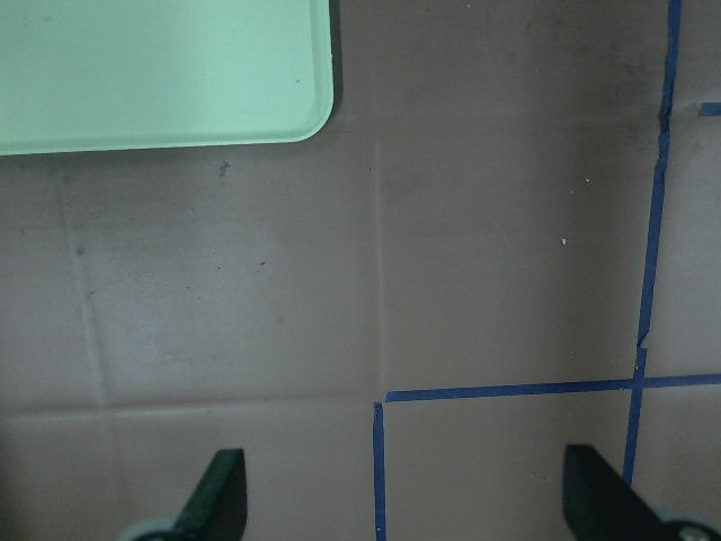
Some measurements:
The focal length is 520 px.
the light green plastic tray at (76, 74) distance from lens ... 0.389 metres
